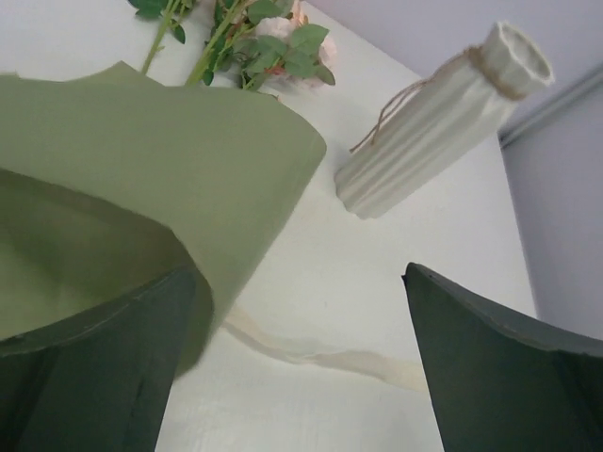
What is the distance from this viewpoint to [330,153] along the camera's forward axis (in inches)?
19.50

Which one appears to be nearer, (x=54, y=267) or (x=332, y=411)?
(x=54, y=267)

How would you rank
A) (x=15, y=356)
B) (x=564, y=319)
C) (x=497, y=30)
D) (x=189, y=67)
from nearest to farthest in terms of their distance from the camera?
(x=15, y=356) → (x=497, y=30) → (x=189, y=67) → (x=564, y=319)

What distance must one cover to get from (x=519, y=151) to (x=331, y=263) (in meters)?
0.57

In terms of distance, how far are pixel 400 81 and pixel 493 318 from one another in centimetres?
67.4

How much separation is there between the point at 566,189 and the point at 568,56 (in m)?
0.23

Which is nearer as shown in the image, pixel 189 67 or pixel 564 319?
pixel 189 67

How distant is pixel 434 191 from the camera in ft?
1.89

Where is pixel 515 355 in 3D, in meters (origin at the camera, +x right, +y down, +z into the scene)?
(0.044, 0.026, 0.075)

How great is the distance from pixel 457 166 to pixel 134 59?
20.74 inches

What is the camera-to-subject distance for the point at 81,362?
7.6 cm

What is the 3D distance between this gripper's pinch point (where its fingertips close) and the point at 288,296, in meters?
0.23

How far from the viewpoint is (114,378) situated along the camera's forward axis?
89mm

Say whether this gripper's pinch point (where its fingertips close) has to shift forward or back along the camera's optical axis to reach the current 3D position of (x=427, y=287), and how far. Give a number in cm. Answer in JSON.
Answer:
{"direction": "back", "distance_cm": 2.1}

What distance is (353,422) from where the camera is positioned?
13.50 inches

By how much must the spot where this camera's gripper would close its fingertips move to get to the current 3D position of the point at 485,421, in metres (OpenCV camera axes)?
(0.045, 0.029, -0.062)

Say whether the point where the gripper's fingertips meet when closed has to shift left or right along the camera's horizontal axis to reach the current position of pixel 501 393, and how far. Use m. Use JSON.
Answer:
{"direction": "right", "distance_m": 0.045}

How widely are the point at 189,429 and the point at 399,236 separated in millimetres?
332

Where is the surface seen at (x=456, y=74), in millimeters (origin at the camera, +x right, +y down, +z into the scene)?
(136, -134, 323)

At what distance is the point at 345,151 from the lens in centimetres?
51.4

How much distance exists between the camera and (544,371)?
0.07m

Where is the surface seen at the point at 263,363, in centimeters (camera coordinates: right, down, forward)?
(-3.4, 12.1, 32.6)

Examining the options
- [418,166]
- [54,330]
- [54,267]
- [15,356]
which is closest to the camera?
[15,356]

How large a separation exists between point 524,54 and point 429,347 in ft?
1.05

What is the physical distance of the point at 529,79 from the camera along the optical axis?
0.967ft

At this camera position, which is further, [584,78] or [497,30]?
[584,78]

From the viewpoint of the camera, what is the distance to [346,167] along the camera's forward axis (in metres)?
0.46
